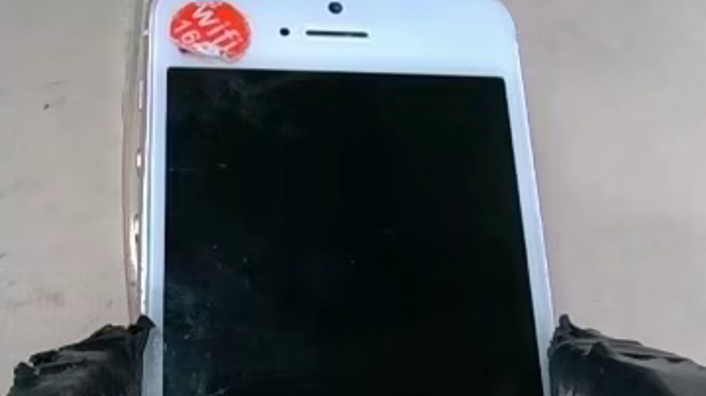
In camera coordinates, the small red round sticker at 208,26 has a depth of 118 mm.
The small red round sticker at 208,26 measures 12 mm across.
